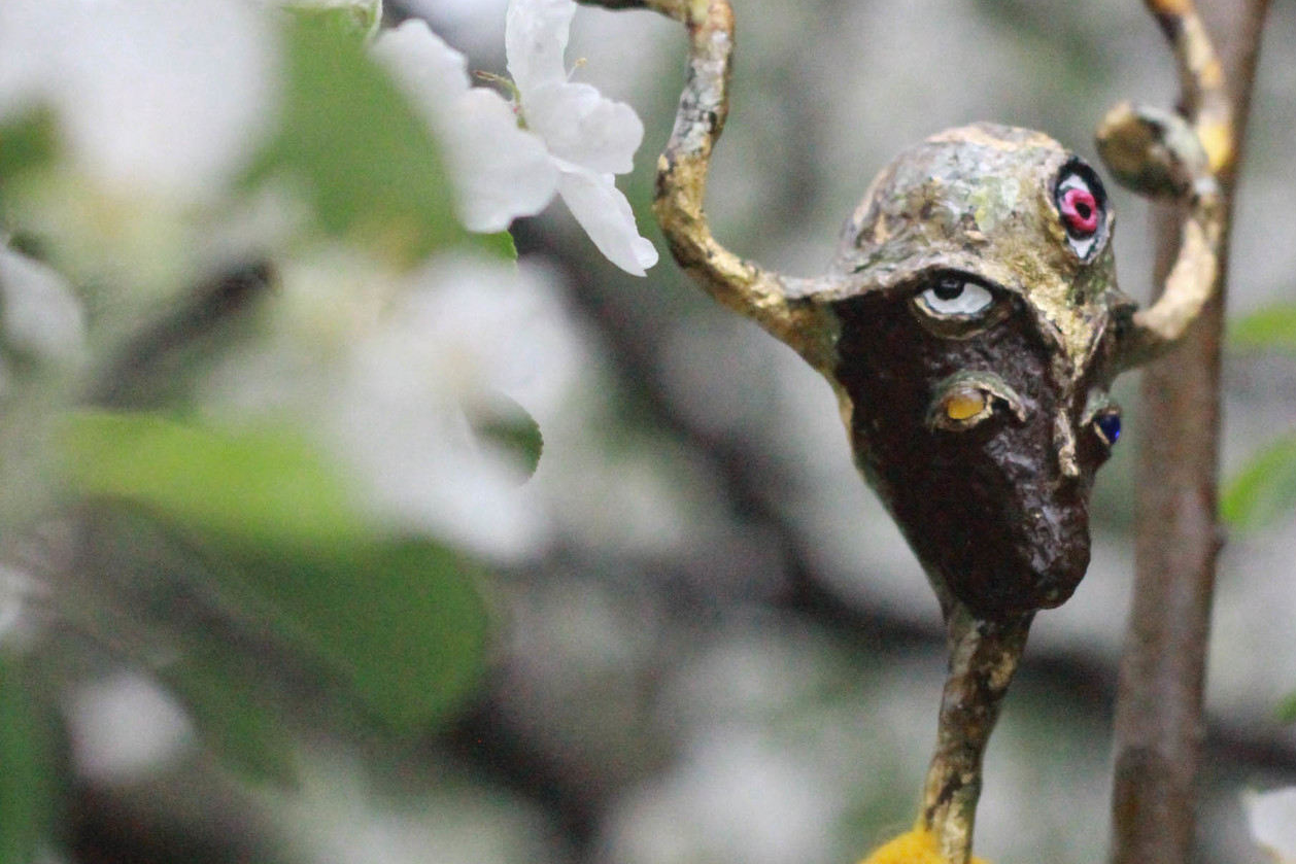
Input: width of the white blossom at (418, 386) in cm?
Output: About 3.3 centimeters across.
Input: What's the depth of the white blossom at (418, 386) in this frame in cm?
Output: 30.1 centimeters from the camera.
